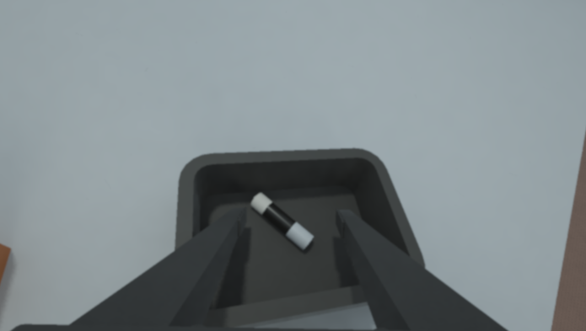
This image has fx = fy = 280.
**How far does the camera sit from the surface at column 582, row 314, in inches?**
44 in.

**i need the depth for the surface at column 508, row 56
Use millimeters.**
367 mm.

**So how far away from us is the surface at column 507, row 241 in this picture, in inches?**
8 in.

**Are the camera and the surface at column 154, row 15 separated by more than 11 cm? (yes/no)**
Yes.

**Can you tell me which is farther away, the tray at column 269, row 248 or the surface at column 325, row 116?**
The surface at column 325, row 116.

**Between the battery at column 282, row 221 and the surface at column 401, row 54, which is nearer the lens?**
The battery at column 282, row 221.

